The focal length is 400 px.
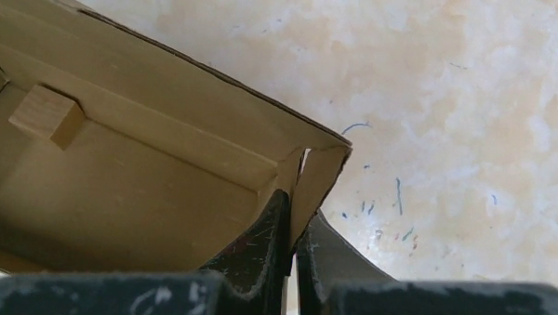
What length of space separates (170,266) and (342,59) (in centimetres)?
17.4

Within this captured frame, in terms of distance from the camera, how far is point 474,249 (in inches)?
10.36

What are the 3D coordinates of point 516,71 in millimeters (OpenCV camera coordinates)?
(167, -61, 269)

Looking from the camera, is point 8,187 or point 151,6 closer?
point 8,187

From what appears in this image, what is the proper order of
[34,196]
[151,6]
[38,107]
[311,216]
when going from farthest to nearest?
[151,6], [34,196], [38,107], [311,216]

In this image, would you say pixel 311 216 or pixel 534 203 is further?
pixel 534 203

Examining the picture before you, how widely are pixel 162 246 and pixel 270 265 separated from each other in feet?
0.625

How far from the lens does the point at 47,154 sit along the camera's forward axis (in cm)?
25.5

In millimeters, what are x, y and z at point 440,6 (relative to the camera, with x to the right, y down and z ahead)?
(114, -106, 271)

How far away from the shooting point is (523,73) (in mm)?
269

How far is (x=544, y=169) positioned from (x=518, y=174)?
0.019 m

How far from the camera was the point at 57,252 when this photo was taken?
25.0 centimetres

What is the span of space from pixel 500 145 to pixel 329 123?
0.119 metres

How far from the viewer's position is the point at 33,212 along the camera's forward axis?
251 millimetres

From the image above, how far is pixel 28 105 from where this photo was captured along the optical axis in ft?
0.753

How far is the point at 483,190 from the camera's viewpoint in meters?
0.265

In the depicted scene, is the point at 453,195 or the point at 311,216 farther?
the point at 453,195

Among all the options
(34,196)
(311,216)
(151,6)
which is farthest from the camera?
(151,6)

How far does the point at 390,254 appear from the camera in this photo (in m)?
0.263

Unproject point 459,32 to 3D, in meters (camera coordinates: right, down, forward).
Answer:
(0.127, -0.088, 0.270)

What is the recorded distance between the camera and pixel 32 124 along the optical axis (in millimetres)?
230

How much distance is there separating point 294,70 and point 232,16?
0.056 meters
